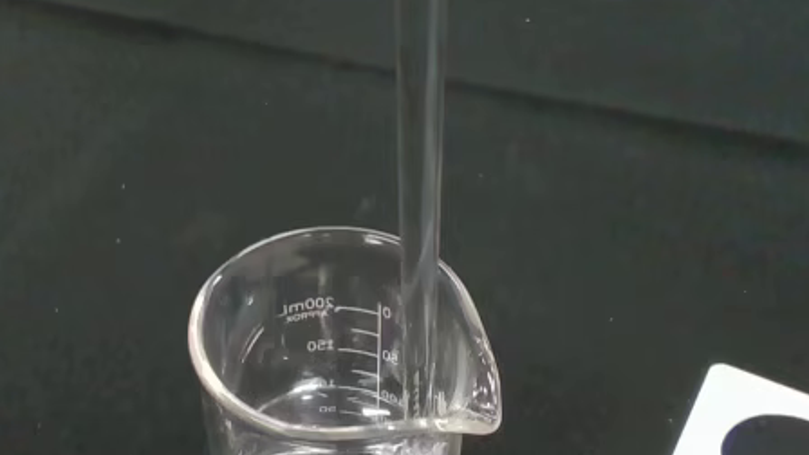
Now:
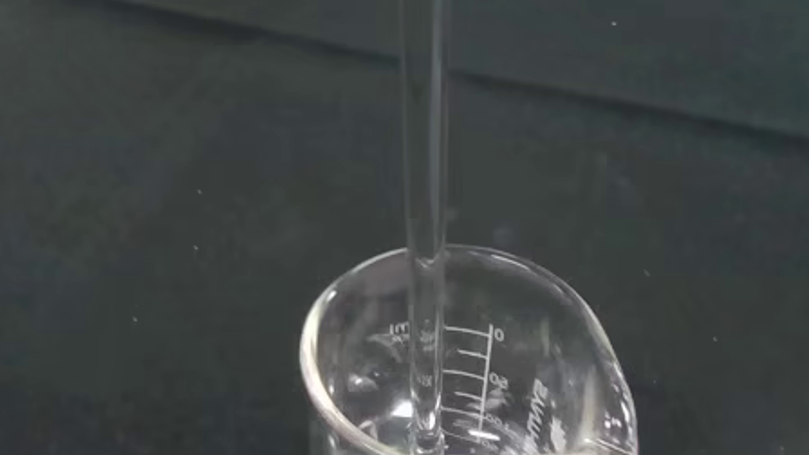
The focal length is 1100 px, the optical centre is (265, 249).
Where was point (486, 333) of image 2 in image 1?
[375, 311]
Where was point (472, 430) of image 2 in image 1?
[367, 407]
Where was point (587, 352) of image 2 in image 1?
[460, 328]
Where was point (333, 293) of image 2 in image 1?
[218, 277]
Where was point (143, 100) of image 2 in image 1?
[70, 98]
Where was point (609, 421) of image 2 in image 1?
[476, 389]
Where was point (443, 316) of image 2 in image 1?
[331, 296]
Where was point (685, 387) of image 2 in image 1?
[580, 363]
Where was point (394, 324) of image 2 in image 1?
[287, 304]
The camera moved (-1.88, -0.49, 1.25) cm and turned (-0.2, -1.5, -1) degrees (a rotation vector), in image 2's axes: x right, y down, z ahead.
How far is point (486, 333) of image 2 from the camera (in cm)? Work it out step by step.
Match in image 1: (375, 311)
Lens distortion: small
Corrected for the turn = (375, 311) rotated by (0.2, 1.5, 1) degrees = (403, 309)
Shift in x = 403 − 486 = -83 px
Pixels from centre = 403 − 265 = 138 px
Depth = (focal length × move right − pixels from centre × move ahead) ÷ shift = (1100 × (-1.88) − 138 × 1.25) ÷ (-83) = (-2068 − 172.5) ÷ (-83) = -2240.5 ÷ (-83) = 27.0 cm
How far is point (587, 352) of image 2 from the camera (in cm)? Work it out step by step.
Match in image 1: (460, 328)
Lens distortion: small
Corrected for the turn = (460, 328) rotated by (0.2, 1.5, 1) degrees = (488, 328)
Shift in x = 488 − 587 = -99 px
Pixels from centre = 488 − 265 = 223 px
Depth = (focal length × move right − pixels from centre × move ahead) ÷ shift = (1100 × (-1.88) − 223 × 1.25) ÷ (-99) = (-2068 − 278.75) ÷ (-99) = -2346.75 ÷ (-99) = 23.7 cm
